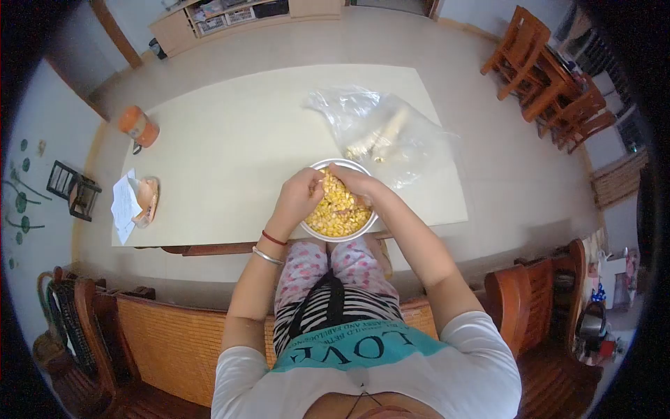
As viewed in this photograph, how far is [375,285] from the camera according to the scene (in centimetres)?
50.7

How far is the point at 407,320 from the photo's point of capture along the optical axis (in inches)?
22.78

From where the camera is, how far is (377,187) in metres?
0.38

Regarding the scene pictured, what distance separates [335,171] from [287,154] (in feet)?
0.71

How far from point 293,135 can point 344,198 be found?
0.887 feet

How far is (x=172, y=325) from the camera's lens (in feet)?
1.81

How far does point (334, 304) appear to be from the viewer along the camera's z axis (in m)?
0.38

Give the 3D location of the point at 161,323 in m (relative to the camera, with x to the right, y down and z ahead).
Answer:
(-0.618, 0.398, 0.542)

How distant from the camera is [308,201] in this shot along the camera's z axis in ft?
1.23

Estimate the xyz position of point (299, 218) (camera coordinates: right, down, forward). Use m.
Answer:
(-0.048, 0.001, 0.371)

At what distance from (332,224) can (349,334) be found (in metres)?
0.22

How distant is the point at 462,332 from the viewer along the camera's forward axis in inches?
8.24

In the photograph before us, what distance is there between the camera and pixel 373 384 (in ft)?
0.58

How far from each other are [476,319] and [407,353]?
111 mm

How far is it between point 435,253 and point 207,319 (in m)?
0.71

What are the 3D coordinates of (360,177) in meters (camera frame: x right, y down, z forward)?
(0.062, -0.074, 0.395)

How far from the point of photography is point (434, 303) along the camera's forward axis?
1.020 ft
